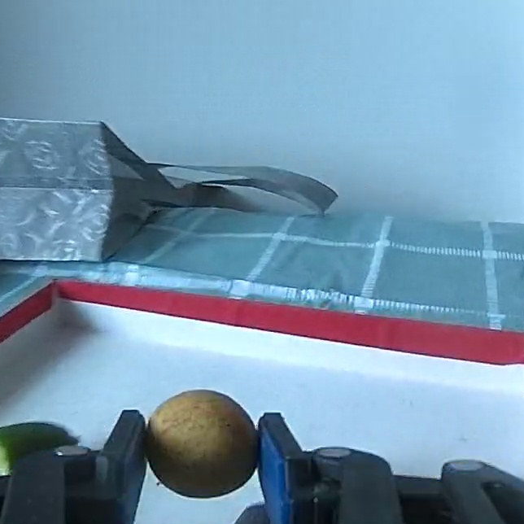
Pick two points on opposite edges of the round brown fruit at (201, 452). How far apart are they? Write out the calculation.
True size ≈ 2.4 cm
Edge pixels: (201, 390), (201, 497)
Size in pixels = 497 - 390 = 107 px
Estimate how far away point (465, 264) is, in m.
0.449
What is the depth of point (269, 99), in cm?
70.3
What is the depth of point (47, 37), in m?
0.771
